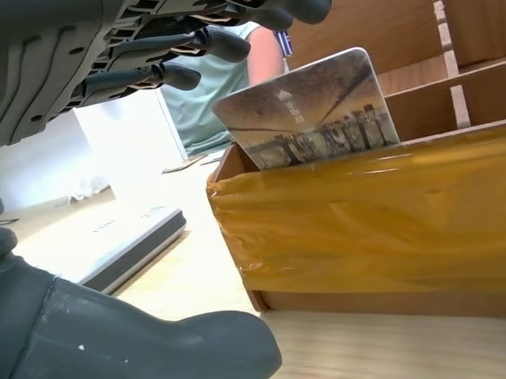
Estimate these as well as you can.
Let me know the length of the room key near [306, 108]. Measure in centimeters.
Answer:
Best guess, 5.2 centimeters.
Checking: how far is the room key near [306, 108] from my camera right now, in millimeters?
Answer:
That's 110 millimeters.
